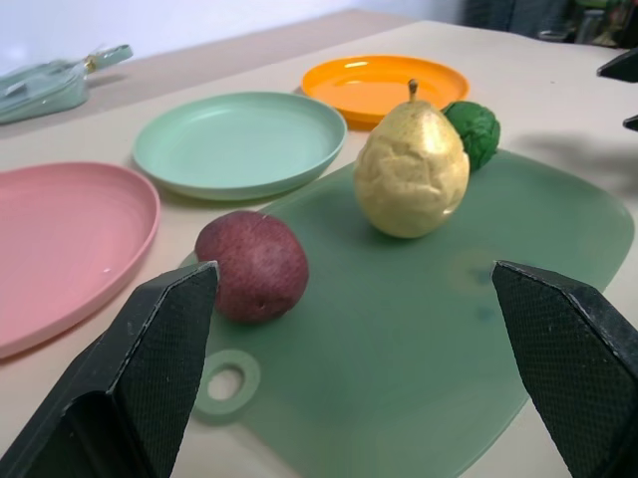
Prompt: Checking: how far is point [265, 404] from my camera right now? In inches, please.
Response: 7.0 inches

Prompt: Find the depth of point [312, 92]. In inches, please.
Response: 18.5 inches

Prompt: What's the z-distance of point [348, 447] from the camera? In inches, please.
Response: 6.4 inches

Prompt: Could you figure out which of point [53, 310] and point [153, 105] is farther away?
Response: point [153, 105]

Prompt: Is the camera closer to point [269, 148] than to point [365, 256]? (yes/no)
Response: no

